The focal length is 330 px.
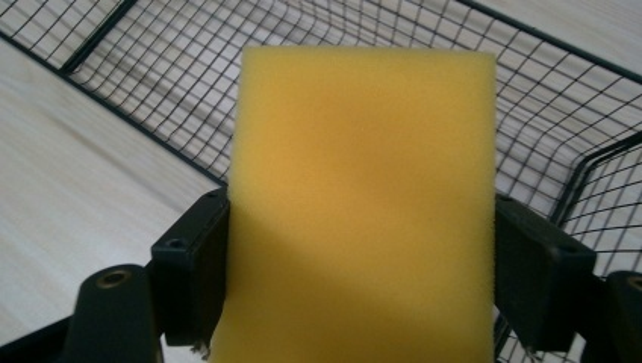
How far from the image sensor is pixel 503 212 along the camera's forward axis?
0.263 feet

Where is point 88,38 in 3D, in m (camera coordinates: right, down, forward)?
(-0.189, -0.117, 0.266)

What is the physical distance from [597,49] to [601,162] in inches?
3.66

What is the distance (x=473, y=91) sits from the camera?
0.268ft

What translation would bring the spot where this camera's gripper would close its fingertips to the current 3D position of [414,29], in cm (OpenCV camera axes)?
(5.8, -11.5, 12.1)

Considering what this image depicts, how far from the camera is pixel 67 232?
229 mm

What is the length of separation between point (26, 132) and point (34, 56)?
60mm

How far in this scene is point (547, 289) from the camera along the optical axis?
6.5 cm

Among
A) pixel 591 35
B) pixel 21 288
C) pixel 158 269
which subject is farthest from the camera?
pixel 591 35

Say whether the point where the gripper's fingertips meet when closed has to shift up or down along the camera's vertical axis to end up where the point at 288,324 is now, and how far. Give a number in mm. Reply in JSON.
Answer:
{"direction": "down", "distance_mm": 28}

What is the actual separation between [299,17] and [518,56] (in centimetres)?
16.9

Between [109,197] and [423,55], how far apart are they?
23.6cm

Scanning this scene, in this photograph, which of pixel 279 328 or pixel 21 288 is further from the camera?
pixel 21 288

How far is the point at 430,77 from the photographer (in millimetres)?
82

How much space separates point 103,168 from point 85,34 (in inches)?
4.79

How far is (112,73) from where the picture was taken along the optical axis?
259 mm

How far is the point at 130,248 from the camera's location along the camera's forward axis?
223mm

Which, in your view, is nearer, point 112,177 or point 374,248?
point 374,248

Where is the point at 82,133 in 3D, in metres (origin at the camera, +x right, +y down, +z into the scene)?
(-0.180, -0.036, 0.248)

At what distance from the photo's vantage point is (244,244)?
0.083 meters

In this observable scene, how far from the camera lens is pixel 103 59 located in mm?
263

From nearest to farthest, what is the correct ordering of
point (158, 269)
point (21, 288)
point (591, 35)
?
point (158, 269) → point (21, 288) → point (591, 35)

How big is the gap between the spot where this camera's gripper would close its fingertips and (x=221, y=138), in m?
0.154

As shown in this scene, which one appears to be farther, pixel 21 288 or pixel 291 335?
pixel 21 288

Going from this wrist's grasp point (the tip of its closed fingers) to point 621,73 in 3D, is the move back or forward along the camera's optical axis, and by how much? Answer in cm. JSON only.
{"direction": "forward", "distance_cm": 4.8}

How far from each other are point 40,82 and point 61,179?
88mm

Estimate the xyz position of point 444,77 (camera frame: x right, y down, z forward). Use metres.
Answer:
(0.031, -0.026, 0.082)
